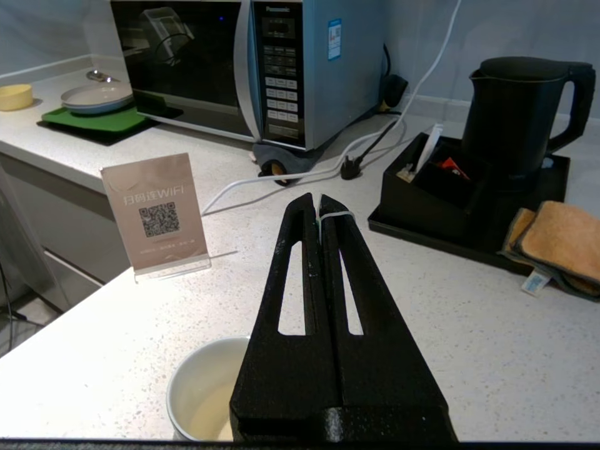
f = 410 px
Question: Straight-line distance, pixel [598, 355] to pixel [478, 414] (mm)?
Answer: 153 mm.

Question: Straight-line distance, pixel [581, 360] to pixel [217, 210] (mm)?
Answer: 506 mm.

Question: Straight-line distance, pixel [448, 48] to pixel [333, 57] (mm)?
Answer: 306 mm.

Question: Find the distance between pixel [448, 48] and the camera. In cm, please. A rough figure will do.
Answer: 88 cm.

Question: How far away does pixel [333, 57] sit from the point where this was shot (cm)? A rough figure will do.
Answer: 73 cm.

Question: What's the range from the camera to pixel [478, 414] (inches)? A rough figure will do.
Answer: 15 in.

